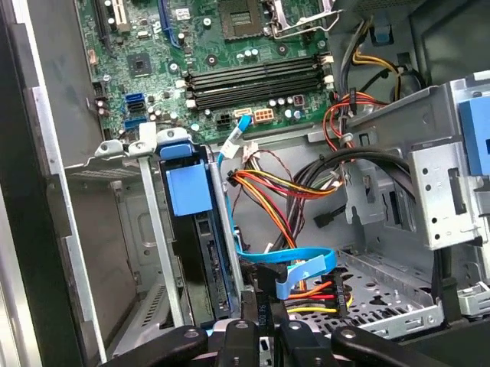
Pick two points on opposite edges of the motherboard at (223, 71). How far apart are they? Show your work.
Physical size: about 24.2 cm
Opposite edges: (90, 71), (331, 71)
Size in the image = 331 - 90 = 241 px
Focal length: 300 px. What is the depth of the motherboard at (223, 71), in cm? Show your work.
Distance from the camera = focal length * physical size / size in the image = 300 * 24.2 / 241 = 30.1 cm
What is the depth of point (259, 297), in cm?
14.7
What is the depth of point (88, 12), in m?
0.300
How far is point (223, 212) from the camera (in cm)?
18.2
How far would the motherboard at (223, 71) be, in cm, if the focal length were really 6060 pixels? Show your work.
Distance from the camera = focal length * physical size / size in the image = 6060 * 24.2 / 241 = 608.5 cm
